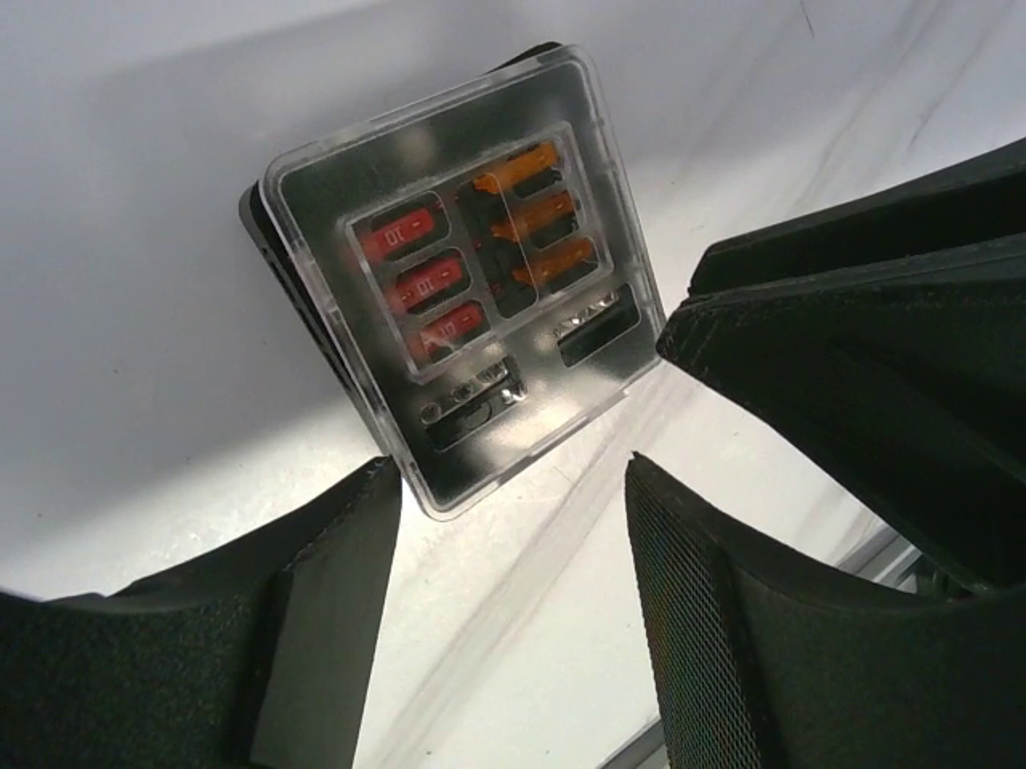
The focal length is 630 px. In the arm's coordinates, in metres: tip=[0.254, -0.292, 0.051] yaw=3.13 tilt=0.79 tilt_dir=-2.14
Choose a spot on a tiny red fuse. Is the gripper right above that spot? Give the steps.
Tiny red fuse: pixel (457, 324)
Where the gripper would land: (468, 449)
Gap right in the picture ≈ -0.003 m
Gap up in the picture ≈ 0.032 m
Picture right, in the arm's axes = (cos(yaw), sin(yaw)) = (cos(3.13), sin(3.13)) = (-1.000, 0.012)
Picture up, in the arm's axes = (-sin(yaw), cos(yaw)) = (-0.012, -1.000)
Move = gap right * picture right + gap up * picture up = -0.003 * (-1.000, 0.012) + 0.032 * (-0.012, -1.000) = (0.003, -0.032) m
Target = tip + move = (0.254, -0.292) + (0.003, -0.032) = (0.257, -0.324) m
Distance to move = sqrt(0.003^2 + (-0.032)^2) = 0.032 m
Lined up (within 0.02 m)? 0.032 >= 0.02, so no
